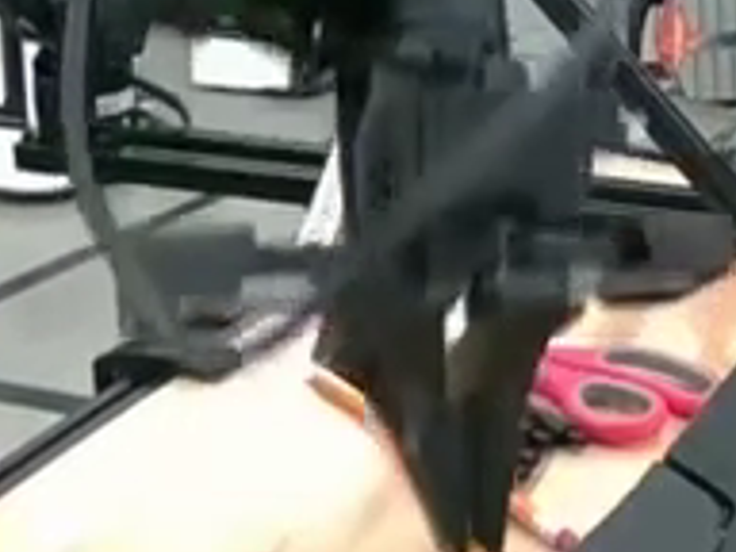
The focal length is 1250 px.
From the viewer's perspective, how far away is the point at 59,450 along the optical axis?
0.535 m

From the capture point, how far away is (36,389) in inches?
99.30

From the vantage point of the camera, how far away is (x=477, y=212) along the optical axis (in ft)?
1.115

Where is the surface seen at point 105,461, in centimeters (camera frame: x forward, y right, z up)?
(52.5, -9.4, -6.9)

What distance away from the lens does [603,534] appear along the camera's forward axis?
0.067 m

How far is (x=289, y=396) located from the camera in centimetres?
56.6

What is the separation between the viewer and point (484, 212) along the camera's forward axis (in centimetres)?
34.0

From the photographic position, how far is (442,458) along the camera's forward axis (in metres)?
0.362

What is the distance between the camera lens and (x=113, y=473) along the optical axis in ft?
1.690

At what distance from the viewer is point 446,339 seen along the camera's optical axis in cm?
36.9

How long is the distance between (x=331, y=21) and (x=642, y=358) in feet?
0.863

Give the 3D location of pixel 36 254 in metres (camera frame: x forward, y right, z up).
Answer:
(3.192, -0.735, 0.061)

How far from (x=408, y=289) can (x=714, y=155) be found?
407 millimetres

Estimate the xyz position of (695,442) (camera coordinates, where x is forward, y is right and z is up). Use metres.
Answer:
(0.075, 0.020, -0.010)
